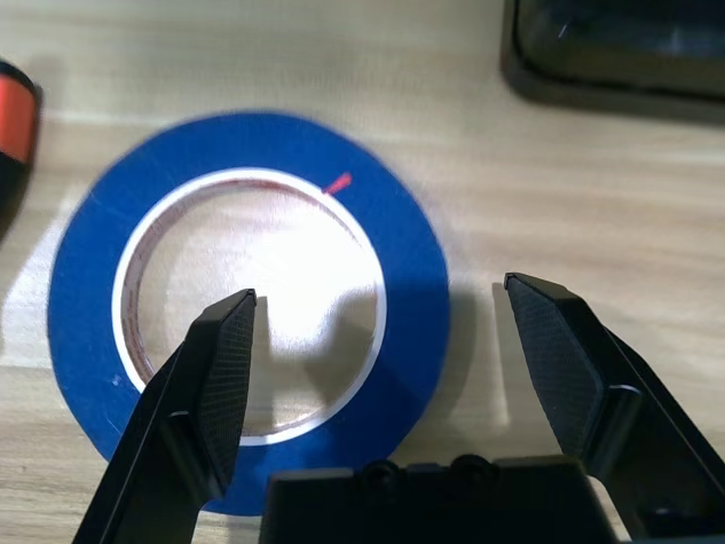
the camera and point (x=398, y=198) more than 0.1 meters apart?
Yep
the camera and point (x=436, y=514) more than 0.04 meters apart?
Yep
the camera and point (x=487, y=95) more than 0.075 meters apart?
Yep
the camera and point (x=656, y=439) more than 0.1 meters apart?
Nope
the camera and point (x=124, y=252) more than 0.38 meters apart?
Nope
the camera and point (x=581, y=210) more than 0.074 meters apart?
Yep
